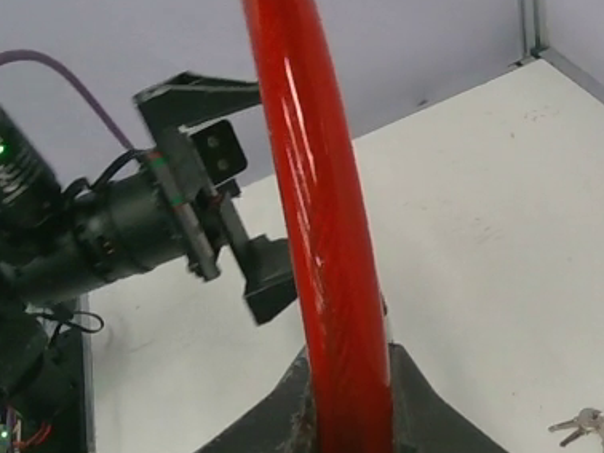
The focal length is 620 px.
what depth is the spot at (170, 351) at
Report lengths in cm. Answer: 70cm.
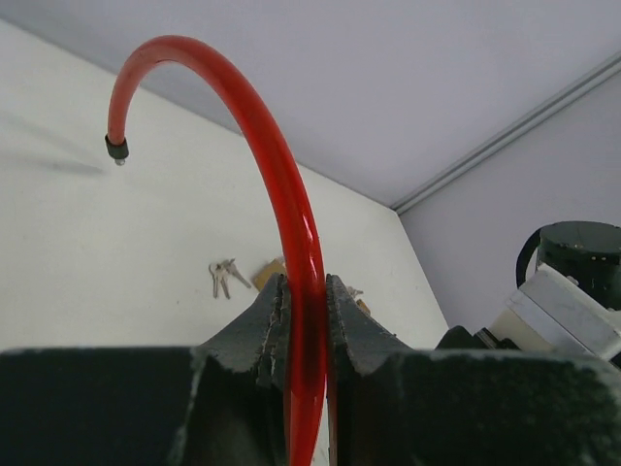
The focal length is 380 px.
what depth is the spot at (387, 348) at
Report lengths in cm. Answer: 8cm.
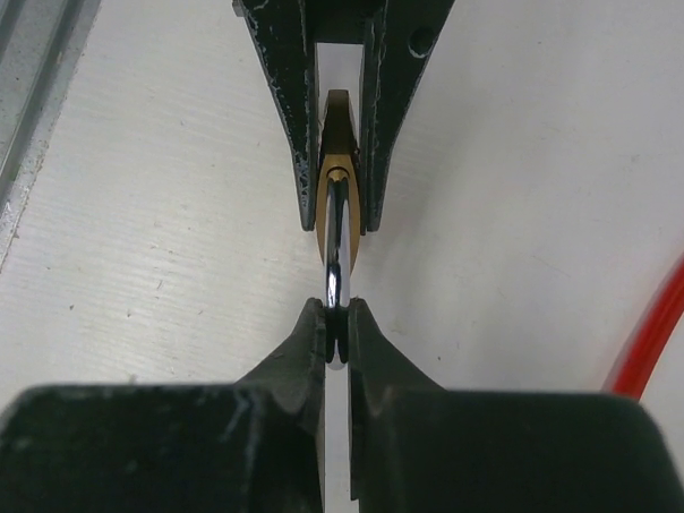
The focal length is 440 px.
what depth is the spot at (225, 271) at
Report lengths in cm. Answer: 23cm.
